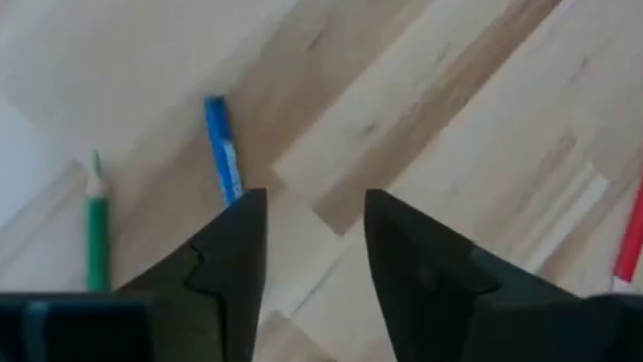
Question: Would you agree or disagree with calling it a mistake to say the green pencil located at 96,231 is left of the gripper from the camera's view?
Answer: disagree

Question: To line the green pencil located at 96,231 up vertically with the blue pen located at 222,146 in the picture, must the green pencil located at 96,231 slide to the left?
Answer: no

Question: If the photo is trimmed a little at a time from the bottom, which of the green pencil located at 96,231 or the blue pen located at 222,146 gets cut off first?
Answer: the green pencil

